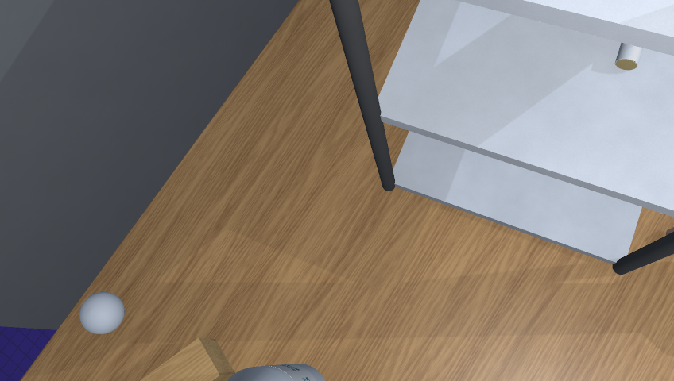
Camera distance of the spot at pixel [669, 241]? 390 mm
distance camera the ball near [102, 313] 540 mm
Which is more close to camera, the spot at pixel [493, 288] or the spot at pixel [447, 52]? the spot at pixel [447, 52]
The spot at pixel [513, 169] — depth? 543 mm
Is the spot at pixel [451, 203] more distant from the camera than 320 mm? yes
Report the depth value at the spot at pixel [174, 200]. 607 mm
Depth reading at the spot at pixel [437, 20]? 414 mm
